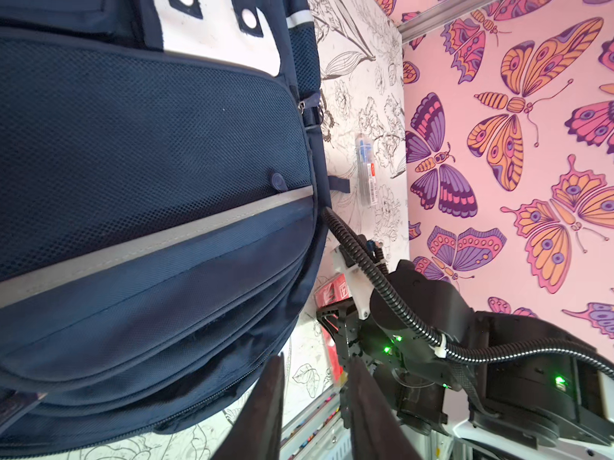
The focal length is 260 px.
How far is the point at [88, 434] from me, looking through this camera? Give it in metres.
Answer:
Looks like 0.150 metres.
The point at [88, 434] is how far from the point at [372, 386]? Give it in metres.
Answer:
approx 0.170 metres
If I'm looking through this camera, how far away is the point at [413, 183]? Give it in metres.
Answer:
Depth: 0.721 metres.
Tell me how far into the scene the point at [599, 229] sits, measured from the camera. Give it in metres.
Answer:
The camera is 0.475 metres from the point at [599, 229].
